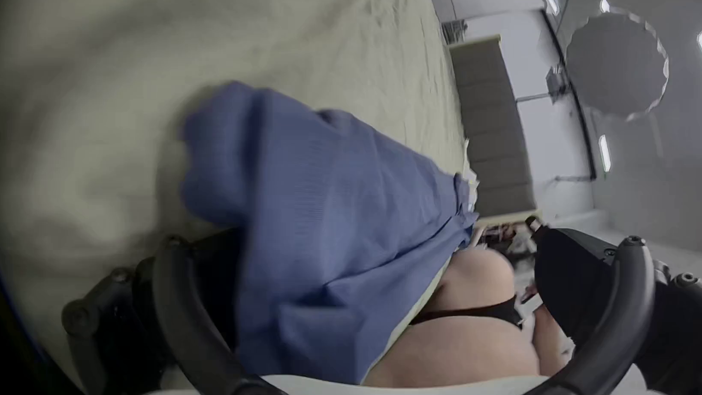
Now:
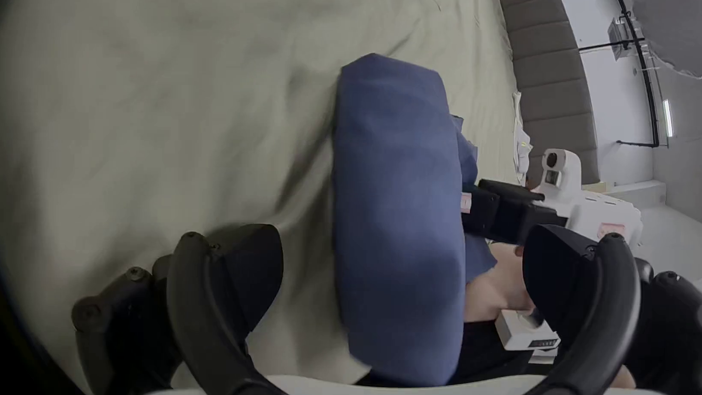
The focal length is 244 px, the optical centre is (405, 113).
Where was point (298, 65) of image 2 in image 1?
[395, 135]
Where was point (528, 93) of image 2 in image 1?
[473, 140]
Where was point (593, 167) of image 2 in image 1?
[530, 199]
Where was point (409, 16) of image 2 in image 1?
[416, 99]
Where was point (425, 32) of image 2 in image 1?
[421, 107]
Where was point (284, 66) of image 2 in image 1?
[393, 136]
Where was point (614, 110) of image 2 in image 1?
[551, 151]
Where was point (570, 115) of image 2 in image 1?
[507, 157]
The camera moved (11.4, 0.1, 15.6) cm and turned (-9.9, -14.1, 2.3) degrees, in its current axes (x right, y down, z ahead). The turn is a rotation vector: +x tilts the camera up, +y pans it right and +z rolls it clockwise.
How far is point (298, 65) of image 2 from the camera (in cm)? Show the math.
In image 1: (395, 135)
Lens distortion: too large to triangulate
Estimated depth ≈ 11.8 cm
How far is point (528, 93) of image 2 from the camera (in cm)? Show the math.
In image 1: (473, 140)
Lens distortion: too large to triangulate
Estimated depth ≈ 106.9 cm
